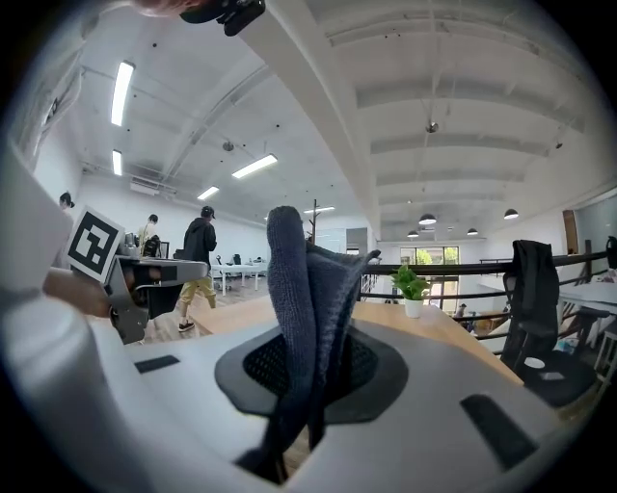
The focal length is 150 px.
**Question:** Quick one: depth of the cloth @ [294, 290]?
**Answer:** 8.0 cm.

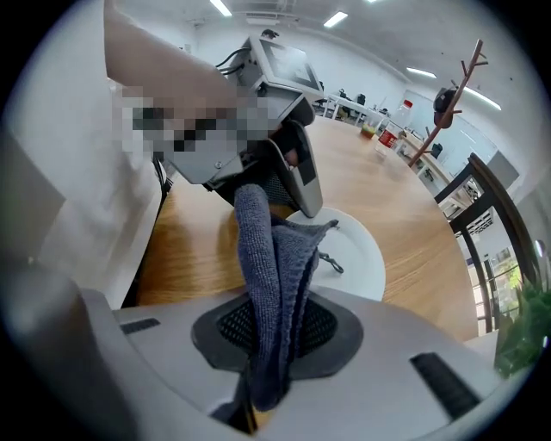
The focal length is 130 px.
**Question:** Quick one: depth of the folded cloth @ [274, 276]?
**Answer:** 7.7 cm.

